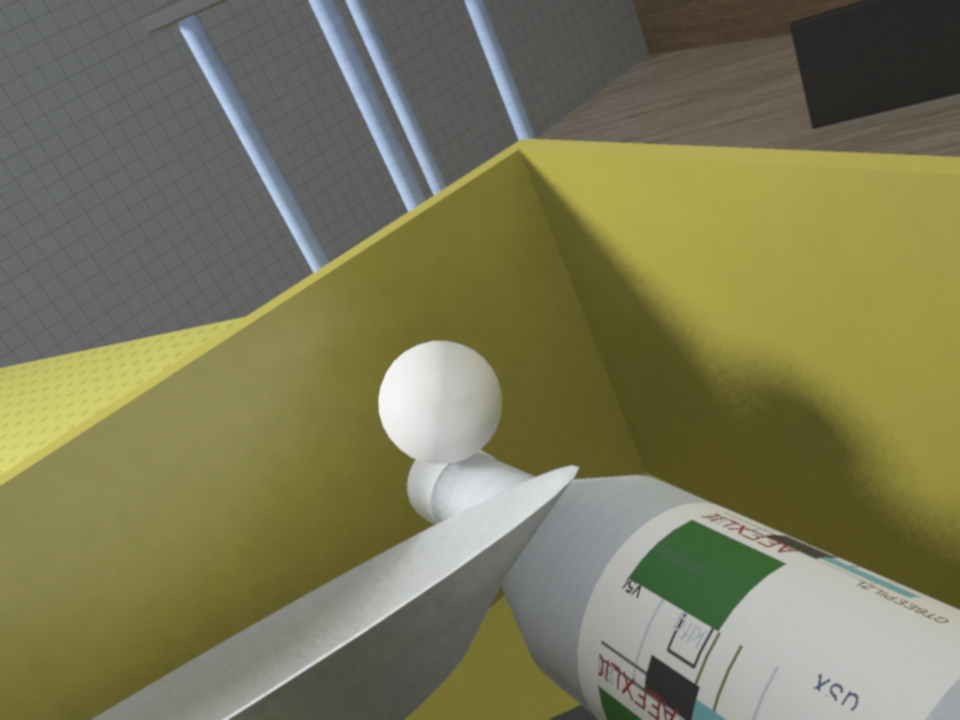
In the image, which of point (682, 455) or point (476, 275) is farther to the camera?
point (682, 455)

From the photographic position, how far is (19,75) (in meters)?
2.371

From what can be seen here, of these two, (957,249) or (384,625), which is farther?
(957,249)

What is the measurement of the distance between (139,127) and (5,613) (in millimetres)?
2565

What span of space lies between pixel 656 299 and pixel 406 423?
11.1cm

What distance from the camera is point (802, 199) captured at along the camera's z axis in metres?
0.244

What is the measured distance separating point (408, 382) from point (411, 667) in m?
0.131

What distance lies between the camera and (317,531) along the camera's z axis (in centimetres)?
33.3

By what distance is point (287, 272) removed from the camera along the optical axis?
295.4 centimetres

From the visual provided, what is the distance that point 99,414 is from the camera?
286 mm

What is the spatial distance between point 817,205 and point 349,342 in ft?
0.536

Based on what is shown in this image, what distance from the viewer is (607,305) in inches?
14.15

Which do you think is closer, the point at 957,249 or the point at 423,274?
the point at 957,249

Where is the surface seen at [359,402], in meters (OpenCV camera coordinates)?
(-0.044, 0.016, 0.330)

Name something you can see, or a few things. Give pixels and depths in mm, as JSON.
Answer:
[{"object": "bottle", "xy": [705, 609], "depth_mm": 180}]

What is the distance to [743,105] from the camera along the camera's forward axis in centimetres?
298.5

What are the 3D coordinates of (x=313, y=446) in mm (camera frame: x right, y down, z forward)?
(-60, 31, 324)

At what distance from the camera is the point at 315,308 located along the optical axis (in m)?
0.312
